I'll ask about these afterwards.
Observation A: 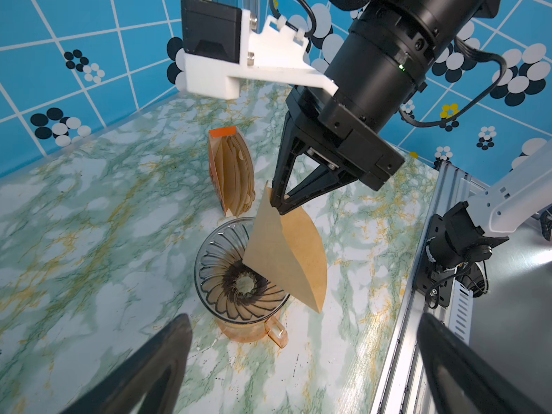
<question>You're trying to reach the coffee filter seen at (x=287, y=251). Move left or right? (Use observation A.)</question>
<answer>left</answer>
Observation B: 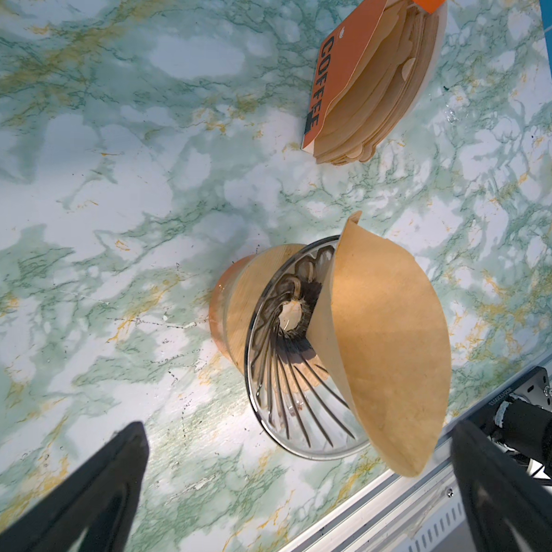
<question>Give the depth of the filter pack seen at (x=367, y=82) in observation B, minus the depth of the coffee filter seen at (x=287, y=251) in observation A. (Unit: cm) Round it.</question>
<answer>7 cm</answer>
